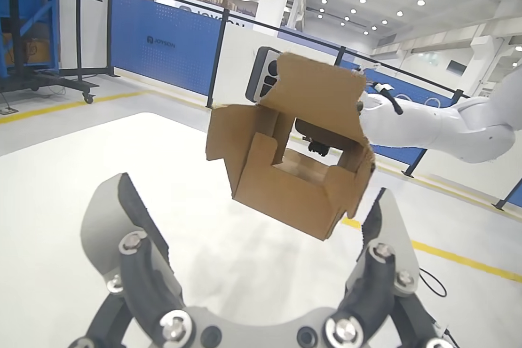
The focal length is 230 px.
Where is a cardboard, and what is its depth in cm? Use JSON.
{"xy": [285, 185], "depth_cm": 17.2}
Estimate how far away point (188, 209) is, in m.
0.378
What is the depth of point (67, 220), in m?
0.280
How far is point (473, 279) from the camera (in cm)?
145.5
